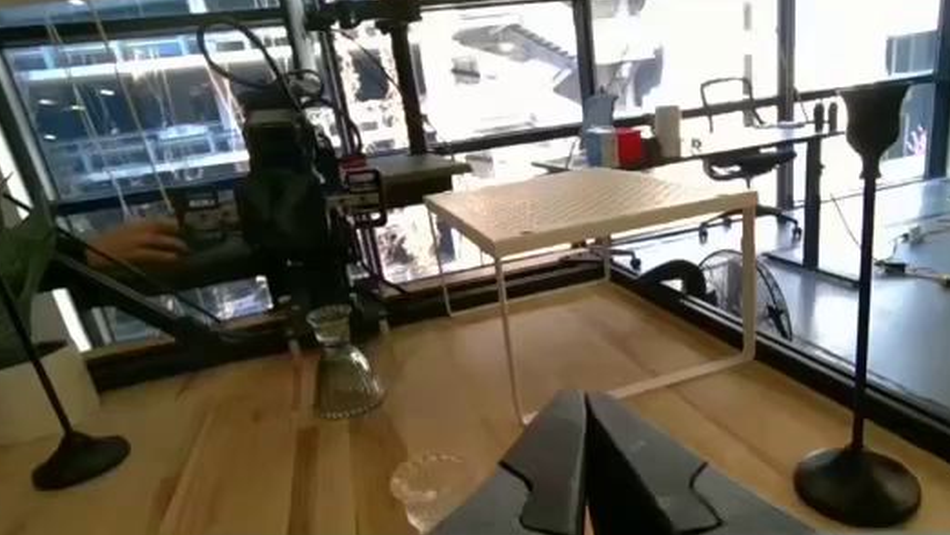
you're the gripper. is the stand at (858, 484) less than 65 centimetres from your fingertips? Yes
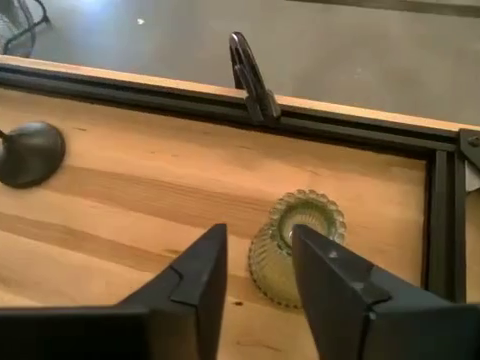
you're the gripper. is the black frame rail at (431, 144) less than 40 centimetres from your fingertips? Yes
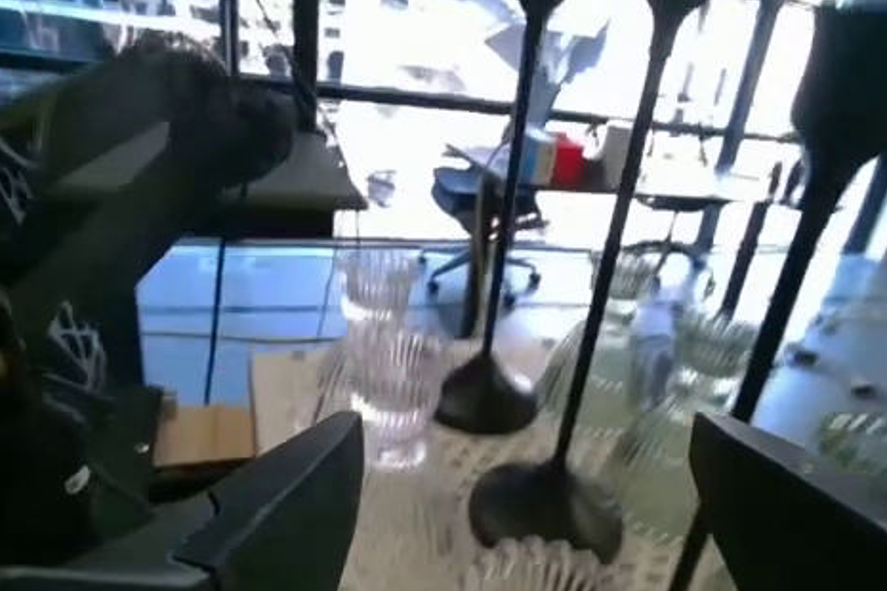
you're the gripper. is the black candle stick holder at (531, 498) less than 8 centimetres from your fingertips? No
